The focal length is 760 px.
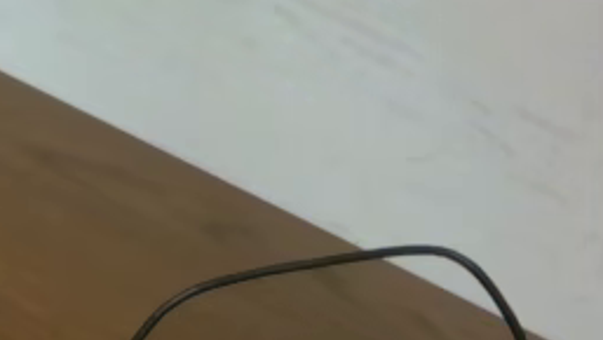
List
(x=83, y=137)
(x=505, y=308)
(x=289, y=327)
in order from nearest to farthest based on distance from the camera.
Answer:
(x=289, y=327), (x=83, y=137), (x=505, y=308)

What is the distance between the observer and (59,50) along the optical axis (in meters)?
0.59

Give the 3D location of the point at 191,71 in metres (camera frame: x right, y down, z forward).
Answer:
(-0.087, -0.077, 0.601)

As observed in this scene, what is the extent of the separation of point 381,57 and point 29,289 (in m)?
0.33

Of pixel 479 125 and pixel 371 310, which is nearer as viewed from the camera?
pixel 371 310

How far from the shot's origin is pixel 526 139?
0.62m

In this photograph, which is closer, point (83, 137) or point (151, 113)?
point (83, 137)

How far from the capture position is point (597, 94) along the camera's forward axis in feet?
2.00

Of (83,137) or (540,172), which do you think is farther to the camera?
(540,172)

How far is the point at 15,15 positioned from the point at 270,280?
292 millimetres

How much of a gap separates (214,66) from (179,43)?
0.03m

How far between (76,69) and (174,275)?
0.734 feet

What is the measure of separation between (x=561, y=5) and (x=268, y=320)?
303mm

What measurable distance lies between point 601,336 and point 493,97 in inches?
8.93

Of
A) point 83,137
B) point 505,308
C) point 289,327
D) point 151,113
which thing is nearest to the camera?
point 289,327

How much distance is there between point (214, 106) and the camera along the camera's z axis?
2.007 ft

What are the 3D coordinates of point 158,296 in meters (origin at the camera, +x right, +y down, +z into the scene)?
(-0.083, 0.074, 0.437)

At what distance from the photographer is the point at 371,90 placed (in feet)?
2.00

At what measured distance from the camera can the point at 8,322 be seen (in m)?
0.35

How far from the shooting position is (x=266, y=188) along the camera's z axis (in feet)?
2.09

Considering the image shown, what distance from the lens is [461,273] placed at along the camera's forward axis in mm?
666

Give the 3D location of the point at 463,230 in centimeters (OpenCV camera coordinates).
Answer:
(12.3, 5.0, 65.1)

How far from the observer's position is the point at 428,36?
594 mm
